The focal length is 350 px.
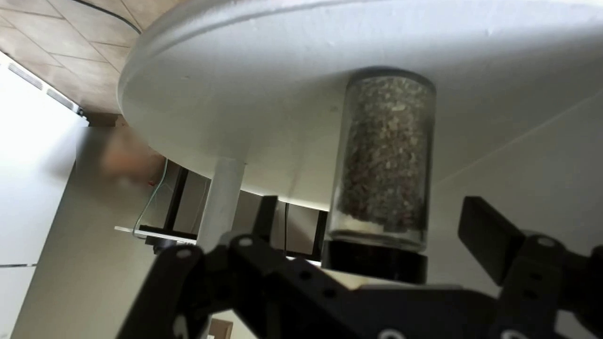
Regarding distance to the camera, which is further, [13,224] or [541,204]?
[13,224]

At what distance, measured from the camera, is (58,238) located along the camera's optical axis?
8.752ft

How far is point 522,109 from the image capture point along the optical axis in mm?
171

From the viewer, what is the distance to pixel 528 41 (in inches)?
4.92

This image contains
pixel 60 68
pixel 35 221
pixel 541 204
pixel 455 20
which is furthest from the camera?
pixel 35 221

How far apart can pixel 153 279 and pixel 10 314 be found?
2.876 meters

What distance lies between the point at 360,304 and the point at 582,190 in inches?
5.36

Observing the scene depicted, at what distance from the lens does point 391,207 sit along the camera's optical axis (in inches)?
5.46

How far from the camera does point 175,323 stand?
3.20 inches

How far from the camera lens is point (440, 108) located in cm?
18.3

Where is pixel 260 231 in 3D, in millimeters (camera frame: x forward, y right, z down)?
(126, -16, 22)

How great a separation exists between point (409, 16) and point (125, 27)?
1514 millimetres

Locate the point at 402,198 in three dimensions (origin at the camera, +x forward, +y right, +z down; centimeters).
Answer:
(14.0, 4.0, 1.1)

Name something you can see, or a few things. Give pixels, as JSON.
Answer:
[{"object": "black-capped glass jar", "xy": [384, 165]}]

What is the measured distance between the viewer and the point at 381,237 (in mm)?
134

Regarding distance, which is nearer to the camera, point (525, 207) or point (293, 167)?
point (525, 207)

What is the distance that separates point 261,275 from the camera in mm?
96

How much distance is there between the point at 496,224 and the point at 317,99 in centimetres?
10.9
